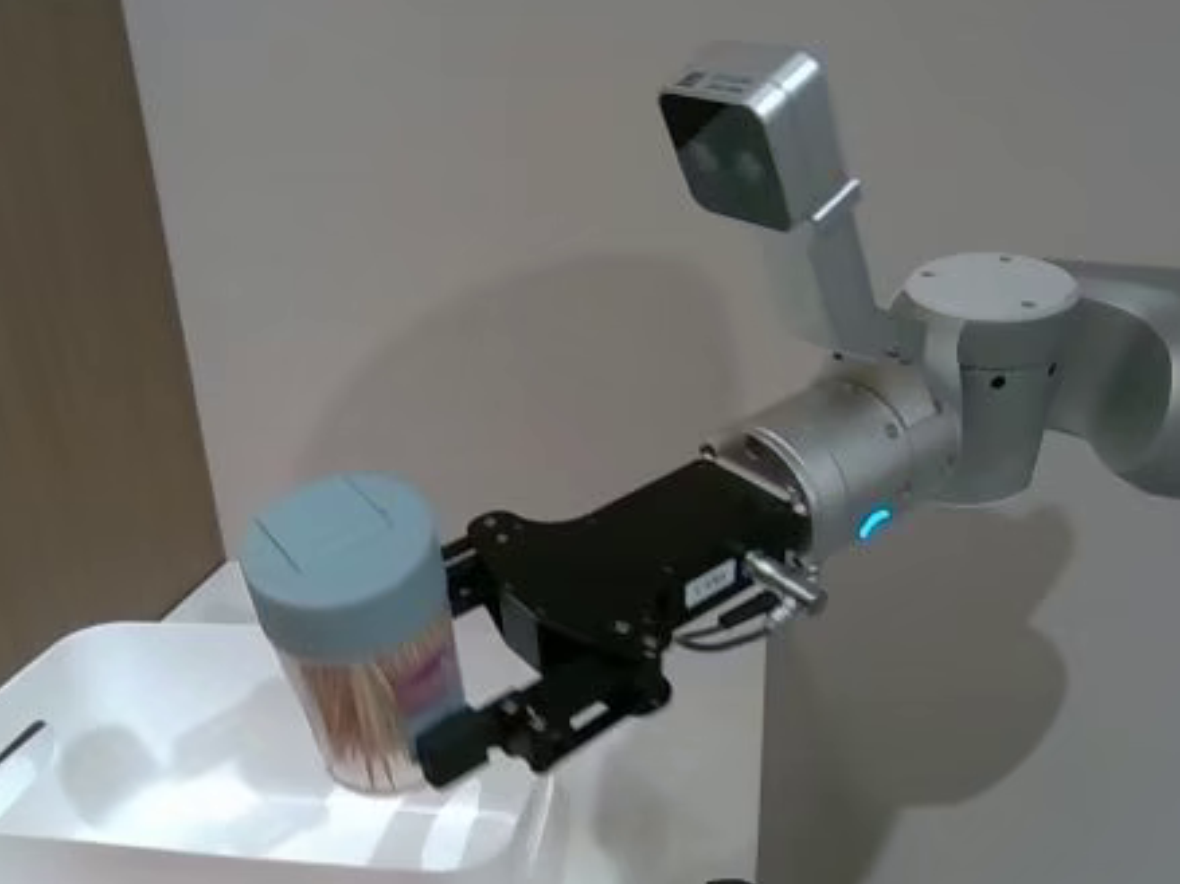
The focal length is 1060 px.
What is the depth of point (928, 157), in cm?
67.9
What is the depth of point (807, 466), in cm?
34.6
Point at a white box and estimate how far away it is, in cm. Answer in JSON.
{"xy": [138, 793], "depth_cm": 64.6}
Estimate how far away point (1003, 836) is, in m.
0.906
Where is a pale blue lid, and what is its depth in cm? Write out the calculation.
Location: (342, 565)
Endpoints: (254, 598), (438, 537)
Apparent span = √((438 − 254)² + (598 − 537)²) = 194 px
Physical span ≈ 5.1 cm
Distance = focal length × physical span / apparent span = 1060 × 5.1 / 194 = 27.9 cm
